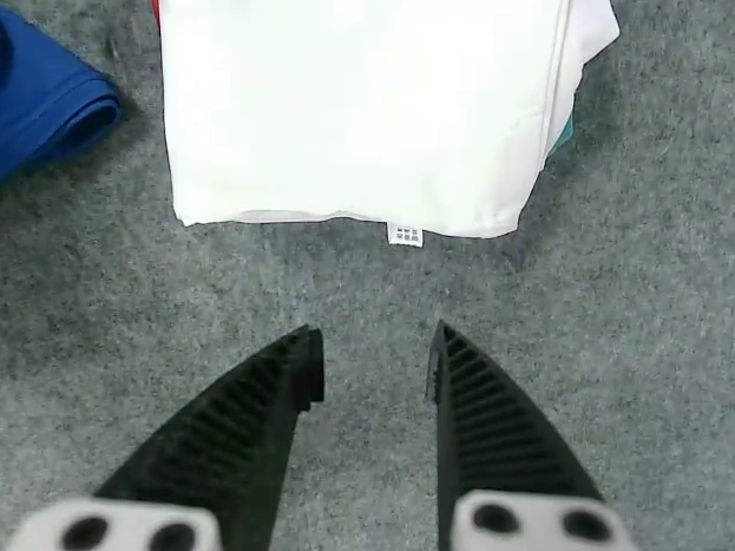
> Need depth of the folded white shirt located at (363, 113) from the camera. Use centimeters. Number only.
20.6
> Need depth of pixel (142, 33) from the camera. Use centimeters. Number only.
24.3
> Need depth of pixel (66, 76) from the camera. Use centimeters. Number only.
22.1
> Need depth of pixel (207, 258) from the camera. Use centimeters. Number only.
26.2
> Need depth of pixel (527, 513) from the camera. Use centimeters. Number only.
7.6
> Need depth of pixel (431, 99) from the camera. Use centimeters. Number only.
20.8
